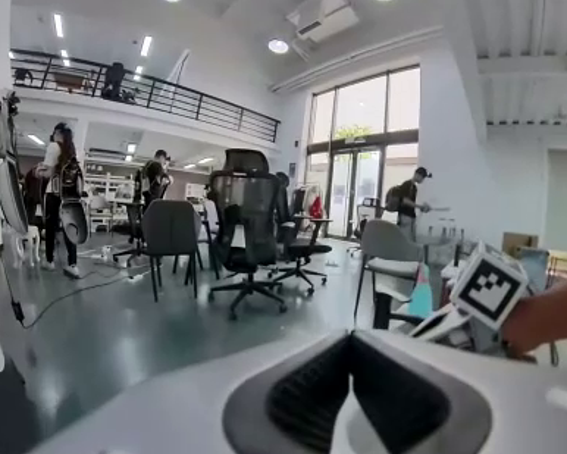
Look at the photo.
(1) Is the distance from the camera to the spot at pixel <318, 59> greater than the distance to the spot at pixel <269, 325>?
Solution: Yes.
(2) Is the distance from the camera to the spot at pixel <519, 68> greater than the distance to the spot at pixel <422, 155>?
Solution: No.
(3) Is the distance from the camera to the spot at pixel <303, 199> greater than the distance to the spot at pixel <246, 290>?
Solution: Yes.
